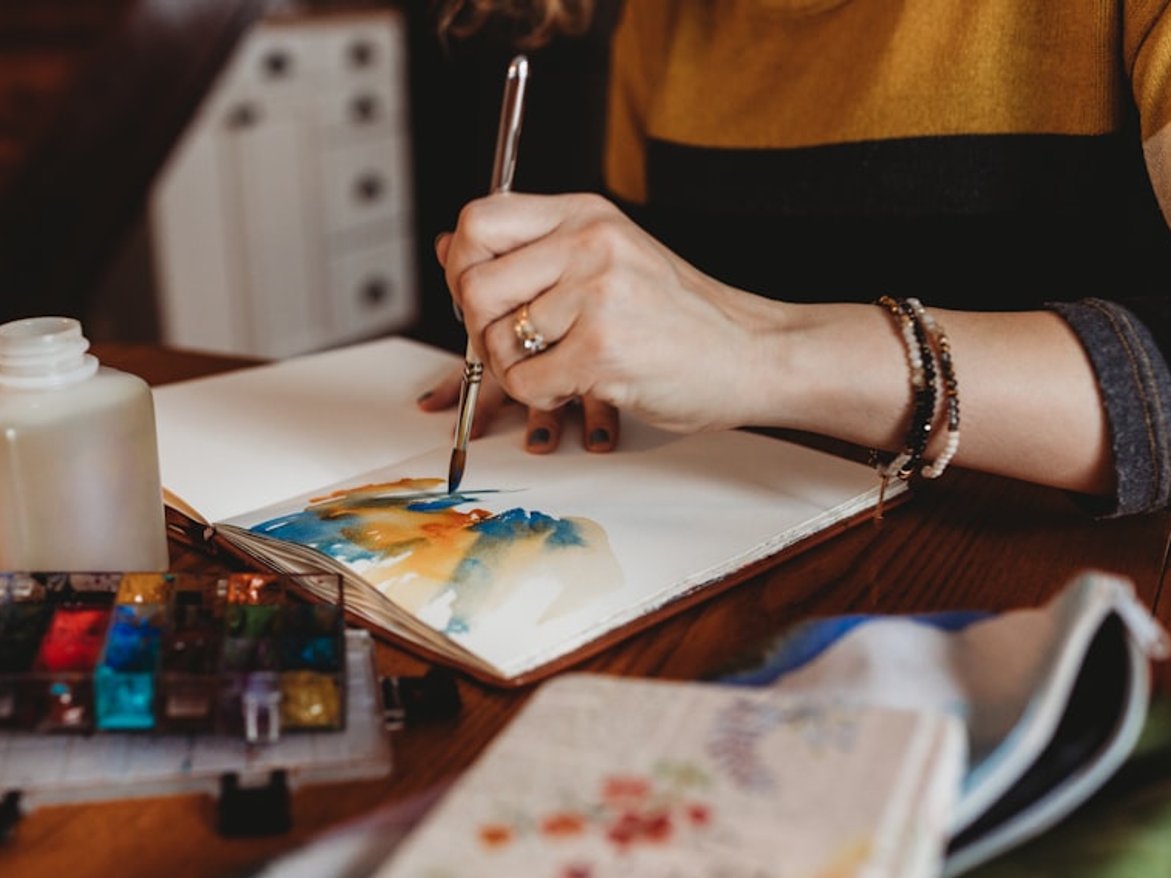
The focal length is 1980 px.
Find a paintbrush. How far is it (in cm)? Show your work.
Pixel: (496, 187)
Edges: (449, 493), (520, 54)
Apparent span = sqrt((520 - 449)^2 + (493 - 54)^2) = 445 px
Real span: about 15.5 cm
Distance = focal length * real span / apparent span = 1980 * 15.5 / 445 = 69.0 cm
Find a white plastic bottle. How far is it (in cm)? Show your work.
Pixel: (53, 457)
Edges: (10, 321), (90, 568)
Apparent span = sqrt((90 - 10)^2 + (568 - 321)^2) = 260 px
Real span: about 8.0 cm
Distance = focal length * real span / apparent span = 1980 * 8.0 / 260 = 60.9 cm
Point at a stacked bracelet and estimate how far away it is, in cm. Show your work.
Pixel: (923, 394)
Edges: (921, 303), (923, 476)
Apparent span = sqrt((923 - 921)^2 + (476 - 303)^2) = 173 px
Real span: about 5.7 cm
Distance = focal length * real span / apparent span = 1980 * 5.7 / 173 = 65.2 cm
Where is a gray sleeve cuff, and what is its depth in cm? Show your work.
Pixel: (1131, 403)
Edges: (1103, 301), (1160, 508)
Apparent span = sqrt((1160 - 1103)^2 + (508 - 301)^2) = 215 px
Real span: about 7.0 cm
Distance = focal length * real span / apparent span = 1980 * 7.0 / 215 = 64.5 cm
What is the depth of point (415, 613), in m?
0.600
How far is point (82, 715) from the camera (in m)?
0.537
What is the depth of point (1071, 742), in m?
0.500
